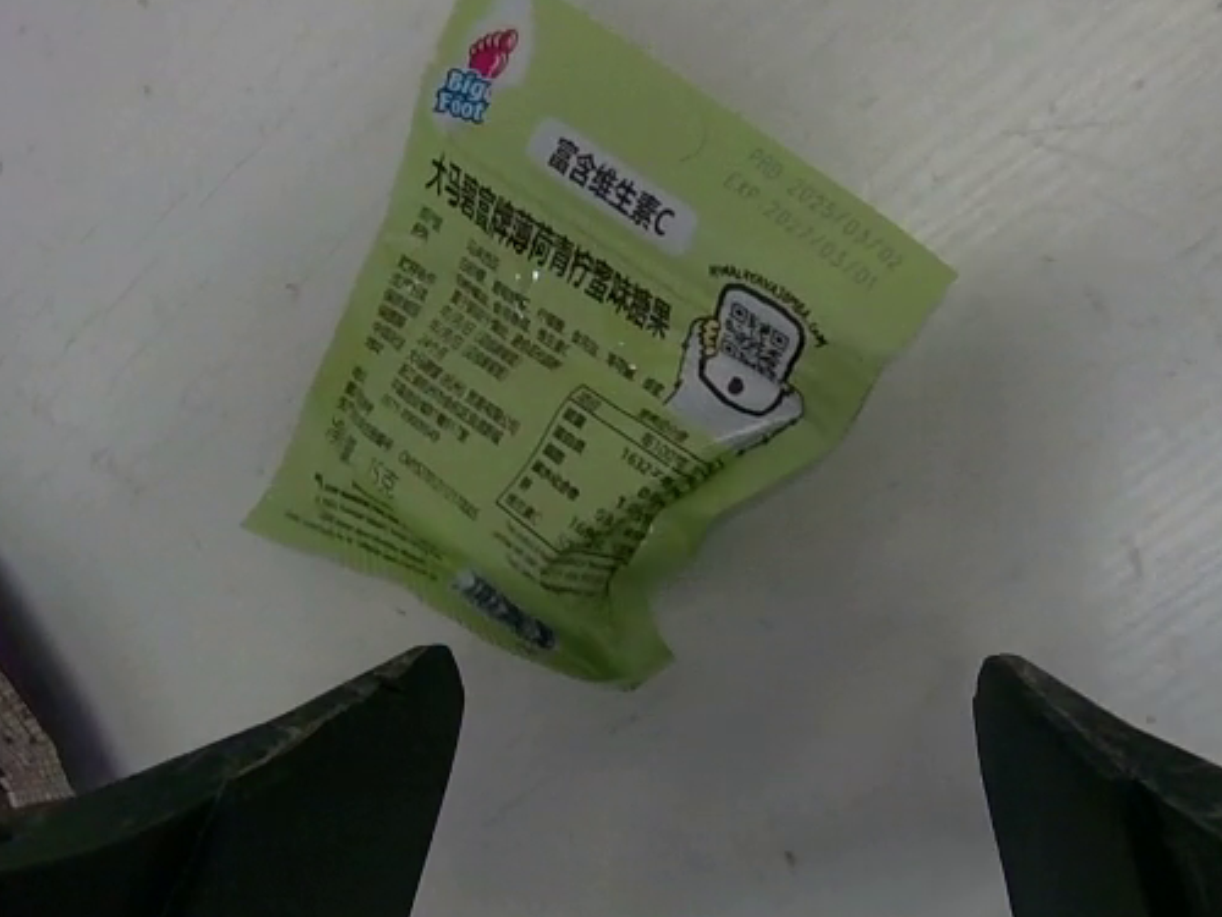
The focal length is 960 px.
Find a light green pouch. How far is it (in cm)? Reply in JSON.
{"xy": [621, 314], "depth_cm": 15.2}
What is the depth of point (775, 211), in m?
0.137
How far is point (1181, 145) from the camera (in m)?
0.141
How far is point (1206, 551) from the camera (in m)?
0.154
